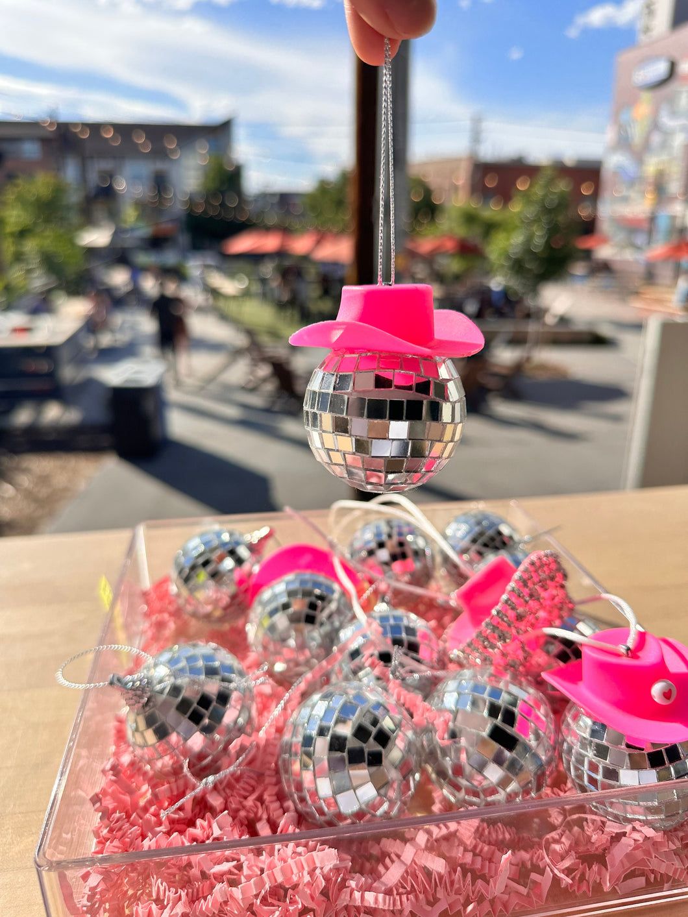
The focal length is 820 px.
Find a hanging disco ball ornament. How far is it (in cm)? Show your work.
Position in the image: (387, 386)
Endpoints: (370, 490), (402, 285)
Span in the image = sqrt((402 - 370)^2 + (490 - 285)^2) = 207 px
Physical span: about 6.5 cm
Distance from the camera = focal length * physical span / span in the image = 820 * 6.5 / 207 = 25.7 cm
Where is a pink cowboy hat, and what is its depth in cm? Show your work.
Position in the image: (394, 324)
Endpoints: (296, 331), (479, 331)
Span in the image = 479 - 296 = 183 px
Physical span: about 5.7 cm
Distance from the camera = focal length * physical span / span in the image = 820 * 5.7 / 183 = 25.5 cm
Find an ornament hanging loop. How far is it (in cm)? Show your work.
Position in the image: (386, 171)
Endpoints: (386, 39), (386, 284)
Span in the image = 284 - 39 = 245 px
Physical span: about 7.6 cm
Distance from the camera = focal length * physical span / span in the image = 820 * 7.6 / 245 = 25.4 cm
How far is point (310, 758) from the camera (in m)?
0.275
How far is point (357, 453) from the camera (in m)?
0.259
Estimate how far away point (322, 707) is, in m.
0.283
